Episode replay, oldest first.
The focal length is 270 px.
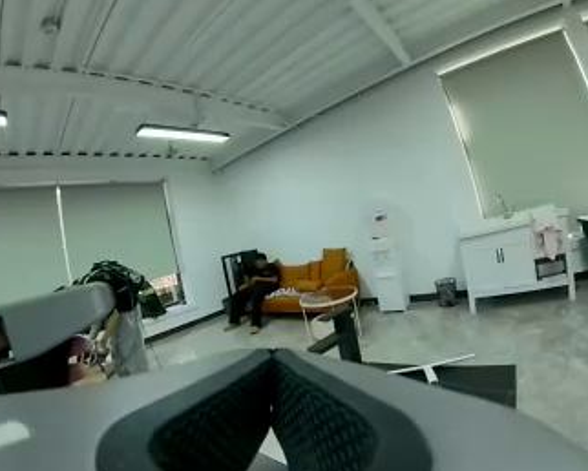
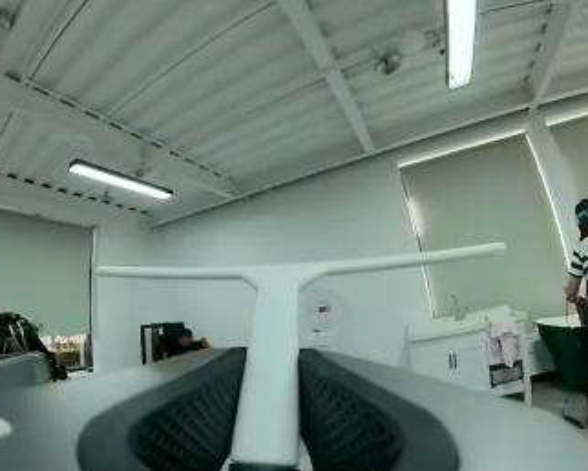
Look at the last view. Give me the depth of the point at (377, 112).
about 7.9 feet

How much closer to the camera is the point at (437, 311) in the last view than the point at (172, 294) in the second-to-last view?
5.1 feet

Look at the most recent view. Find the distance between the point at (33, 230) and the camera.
about 8.8 feet

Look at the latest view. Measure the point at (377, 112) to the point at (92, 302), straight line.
about 13.9 feet

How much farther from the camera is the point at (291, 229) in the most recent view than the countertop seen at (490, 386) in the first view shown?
9.2 feet

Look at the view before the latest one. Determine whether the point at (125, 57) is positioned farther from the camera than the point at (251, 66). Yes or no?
no

